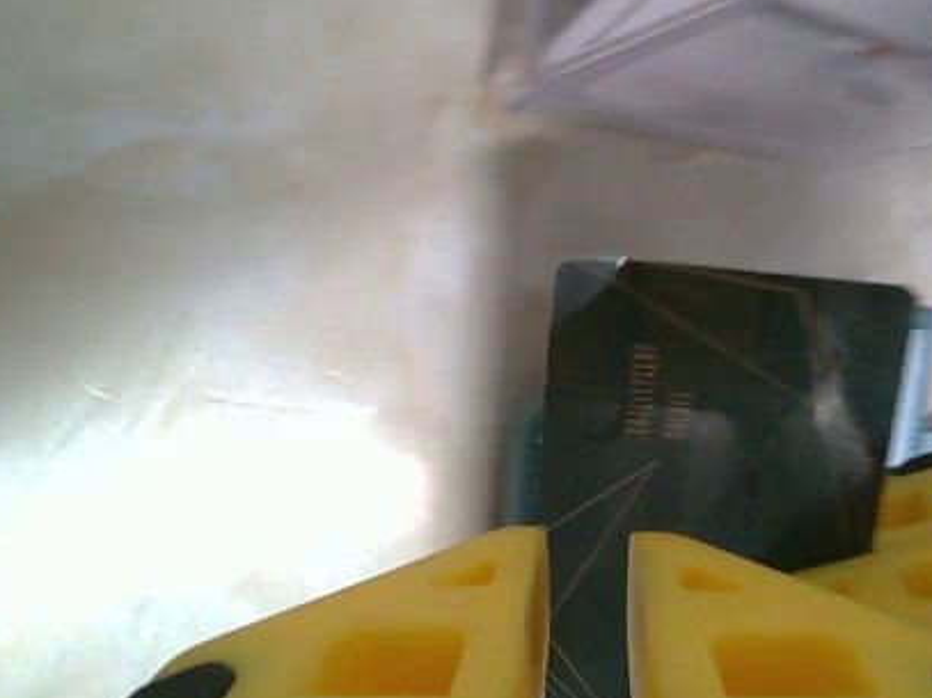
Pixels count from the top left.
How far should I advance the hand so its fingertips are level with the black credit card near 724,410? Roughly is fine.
41 mm
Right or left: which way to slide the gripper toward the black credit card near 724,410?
right
